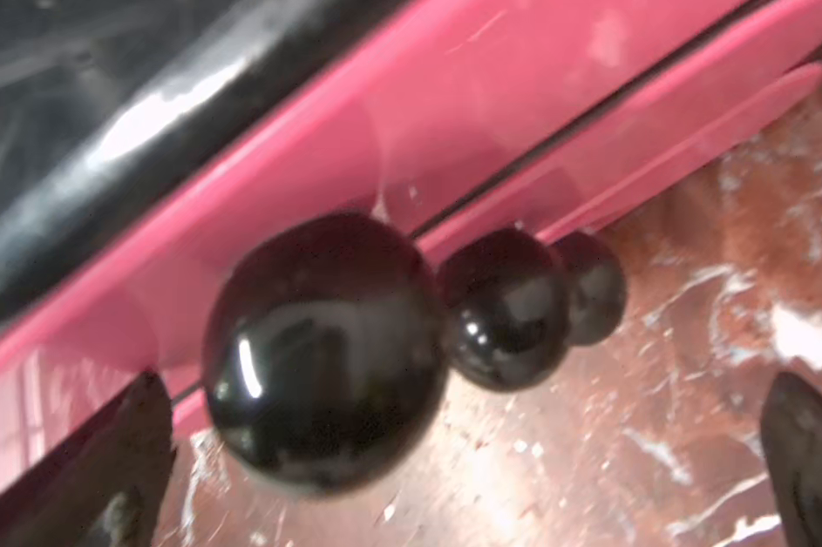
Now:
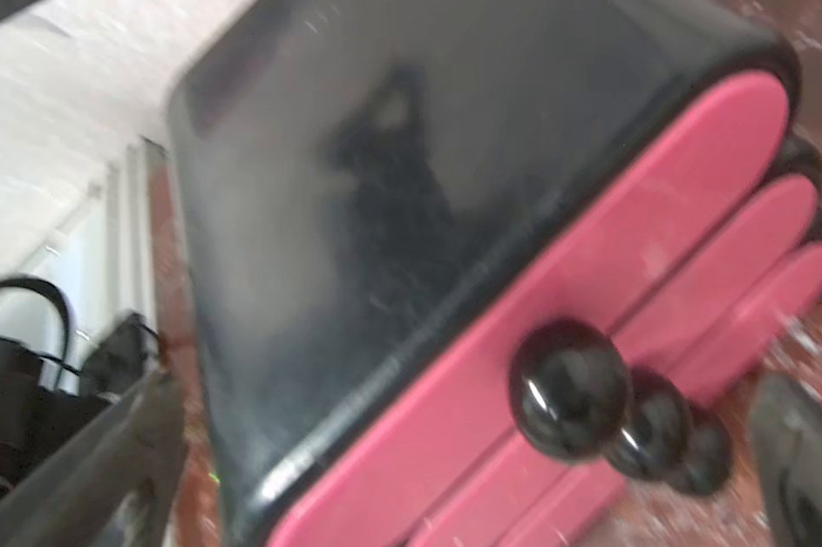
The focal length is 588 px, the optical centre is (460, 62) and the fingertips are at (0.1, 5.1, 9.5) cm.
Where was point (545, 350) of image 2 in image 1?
[279, 295]
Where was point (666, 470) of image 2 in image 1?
[537, 372]
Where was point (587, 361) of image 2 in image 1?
[370, 318]
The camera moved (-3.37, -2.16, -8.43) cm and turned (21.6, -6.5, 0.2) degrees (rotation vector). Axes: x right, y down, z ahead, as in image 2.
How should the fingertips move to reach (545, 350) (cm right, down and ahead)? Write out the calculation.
Same point in image 1: (279, 295)
Lens distortion: small
With the camera's turn undone = (279, 295) rotated by (-21.6, 6.5, -0.2) degrees = (314, 600)
Shift in y = 600 - 350 = 250 px
Pixels from centre = 600 - 62 = 538 px
Depth = (focal length * move down - pixels from centre * move ahead) / shift = (588 * (-2.16) - 538 * (-8.43)) / 250 = (-1270.08 - (-4535.34)) / 250 = 3265.26 / 250 = 13.1 cm
Right of the camera ≈ 1.9 cm
Down from the camera ≈ 6.0 cm
From the fingertips = (right, down, depth) - fingertips = (1.9, 6.0, 13.1) - (0.1, 5.1, 9.5) = (1.8, 0.9, 3.6) cm
Between the fingers? no
